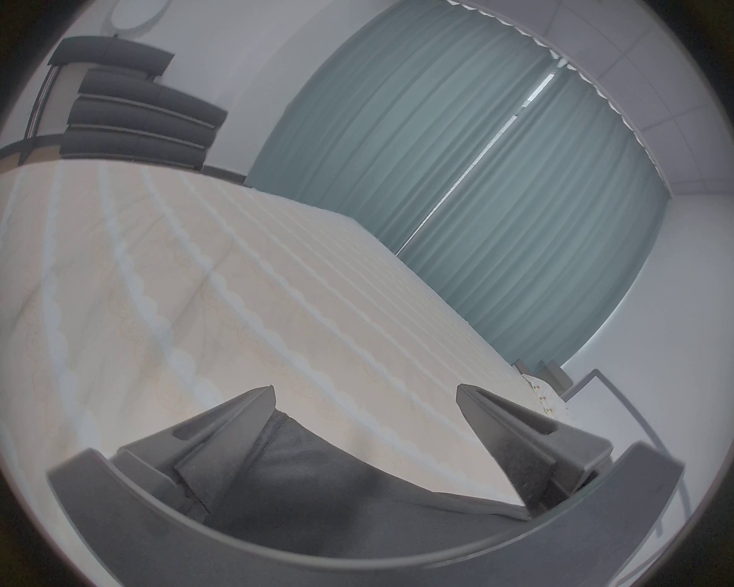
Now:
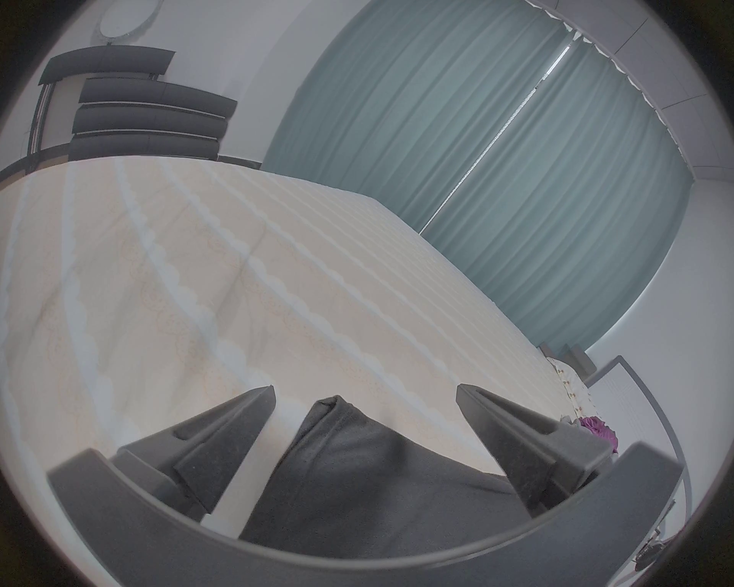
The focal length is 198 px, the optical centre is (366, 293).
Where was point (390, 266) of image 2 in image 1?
[358, 285]
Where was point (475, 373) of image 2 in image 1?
[439, 392]
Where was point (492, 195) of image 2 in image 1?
[468, 217]
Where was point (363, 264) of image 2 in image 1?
[328, 282]
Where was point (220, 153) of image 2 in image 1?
[206, 162]
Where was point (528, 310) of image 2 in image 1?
[504, 328]
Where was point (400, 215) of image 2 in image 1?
[378, 234]
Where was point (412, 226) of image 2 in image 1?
[389, 246]
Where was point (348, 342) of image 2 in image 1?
[299, 359]
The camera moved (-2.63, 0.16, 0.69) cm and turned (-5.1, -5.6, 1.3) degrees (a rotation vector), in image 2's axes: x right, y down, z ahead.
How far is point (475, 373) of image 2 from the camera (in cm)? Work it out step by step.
In image 1: (439, 392)
Lens distortion: too large to triangulate
Estimated depth: about 27.4 cm
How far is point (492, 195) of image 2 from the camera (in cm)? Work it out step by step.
In image 1: (468, 217)
Lens distortion: too large to triangulate
Estimated depth: about 106.6 cm
